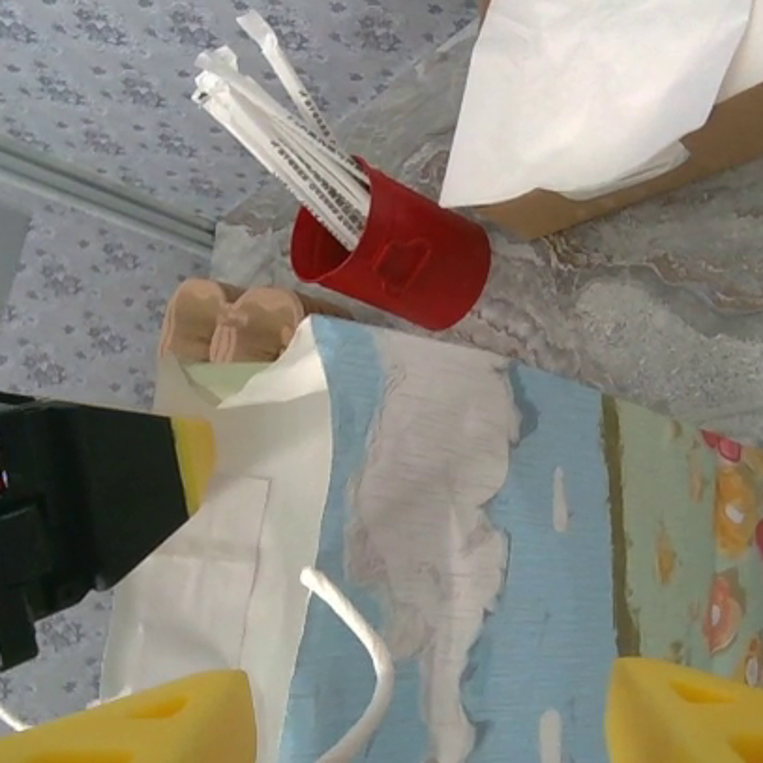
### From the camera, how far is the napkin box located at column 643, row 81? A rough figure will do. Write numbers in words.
Four hundred eighteen millimetres.

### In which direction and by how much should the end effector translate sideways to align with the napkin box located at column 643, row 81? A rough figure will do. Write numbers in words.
One hundred twenty-nine millimetres right.

